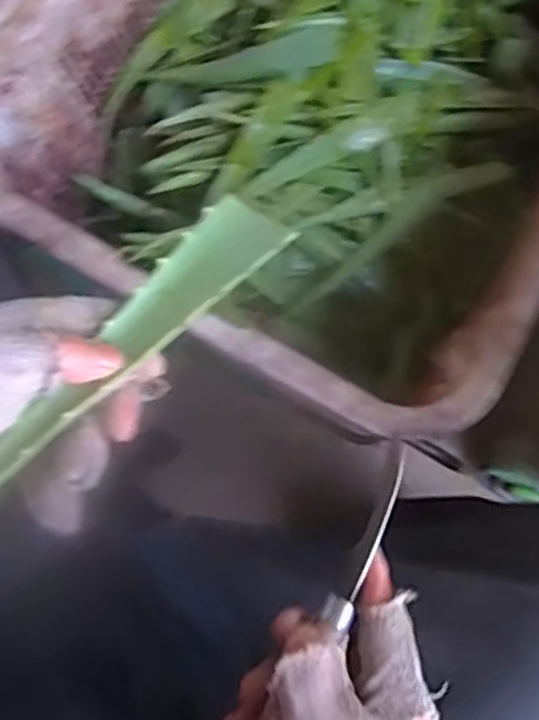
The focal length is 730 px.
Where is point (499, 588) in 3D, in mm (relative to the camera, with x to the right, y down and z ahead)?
(137, 131, 446)

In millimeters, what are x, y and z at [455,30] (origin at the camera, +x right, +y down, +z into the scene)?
(175, -310, 631)

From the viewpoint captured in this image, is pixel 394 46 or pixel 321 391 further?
pixel 394 46

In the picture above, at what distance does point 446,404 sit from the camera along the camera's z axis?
523 mm

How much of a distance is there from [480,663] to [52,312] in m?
0.31

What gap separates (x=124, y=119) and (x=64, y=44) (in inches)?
5.29

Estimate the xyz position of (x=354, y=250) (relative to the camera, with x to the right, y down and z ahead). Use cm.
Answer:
(7.7, -10.0, 64.2)

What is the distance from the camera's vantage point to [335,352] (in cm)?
69.4

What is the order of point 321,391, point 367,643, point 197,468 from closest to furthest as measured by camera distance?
1. point 367,643
2. point 321,391
3. point 197,468

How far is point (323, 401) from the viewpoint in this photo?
52.8 cm

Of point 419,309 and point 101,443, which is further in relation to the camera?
point 419,309

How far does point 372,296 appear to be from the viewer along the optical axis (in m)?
0.67

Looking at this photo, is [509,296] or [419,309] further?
[419,309]

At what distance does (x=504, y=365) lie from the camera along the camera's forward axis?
0.52 meters

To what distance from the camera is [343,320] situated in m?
0.68

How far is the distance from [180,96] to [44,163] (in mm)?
149

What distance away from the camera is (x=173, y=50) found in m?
0.70

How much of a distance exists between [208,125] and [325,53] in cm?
12.8

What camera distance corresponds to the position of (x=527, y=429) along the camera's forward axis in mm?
752

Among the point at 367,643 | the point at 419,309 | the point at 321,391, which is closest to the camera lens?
the point at 367,643

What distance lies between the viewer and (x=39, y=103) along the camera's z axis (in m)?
0.62

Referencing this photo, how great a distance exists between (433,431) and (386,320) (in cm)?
18.3

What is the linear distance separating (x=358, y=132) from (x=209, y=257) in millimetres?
320
